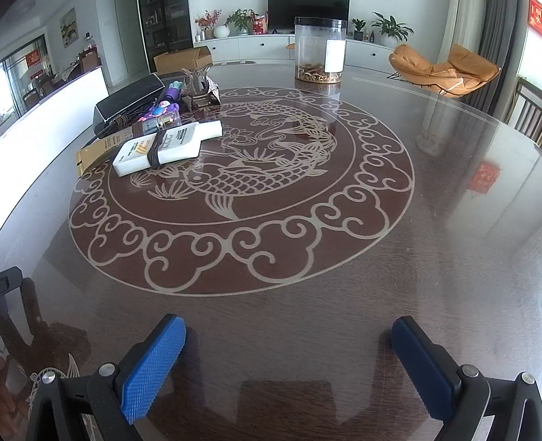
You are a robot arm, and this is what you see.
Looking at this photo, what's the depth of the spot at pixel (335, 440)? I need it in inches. roughly 3in
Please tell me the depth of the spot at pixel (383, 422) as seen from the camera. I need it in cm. roughly 7cm
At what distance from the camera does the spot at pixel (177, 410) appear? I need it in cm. roughly 8cm
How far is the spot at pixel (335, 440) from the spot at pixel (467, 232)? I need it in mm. roughly 165mm
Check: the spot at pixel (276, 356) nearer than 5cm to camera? no
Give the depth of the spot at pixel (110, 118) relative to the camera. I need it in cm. roughly 23cm
